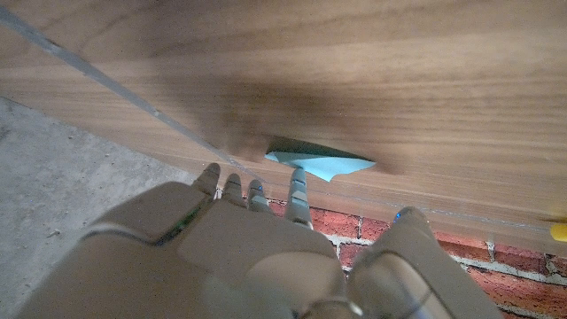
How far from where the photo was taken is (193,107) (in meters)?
0.13

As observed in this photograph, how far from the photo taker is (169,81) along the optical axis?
4.24 inches

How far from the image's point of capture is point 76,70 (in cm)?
11.9

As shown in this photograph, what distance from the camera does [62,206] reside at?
0.885 feet

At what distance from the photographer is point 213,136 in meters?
0.18

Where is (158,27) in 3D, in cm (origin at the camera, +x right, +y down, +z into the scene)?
(-4.8, -4.8, 7.4)

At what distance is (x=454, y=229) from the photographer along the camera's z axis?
1.228 feet

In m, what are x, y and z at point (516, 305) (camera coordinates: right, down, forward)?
(0.464, 0.260, 0.399)

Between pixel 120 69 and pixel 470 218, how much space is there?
1.245 feet

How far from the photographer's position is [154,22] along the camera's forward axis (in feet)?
0.24

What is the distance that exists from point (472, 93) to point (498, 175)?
9.4cm

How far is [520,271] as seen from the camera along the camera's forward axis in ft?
1.37

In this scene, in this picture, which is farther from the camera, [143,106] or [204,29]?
[143,106]

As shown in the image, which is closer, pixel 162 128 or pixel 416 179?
pixel 416 179

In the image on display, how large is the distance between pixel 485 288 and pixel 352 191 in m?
0.44

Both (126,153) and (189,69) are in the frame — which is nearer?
(189,69)

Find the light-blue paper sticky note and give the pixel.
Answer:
(321, 163)

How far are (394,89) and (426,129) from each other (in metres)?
0.04
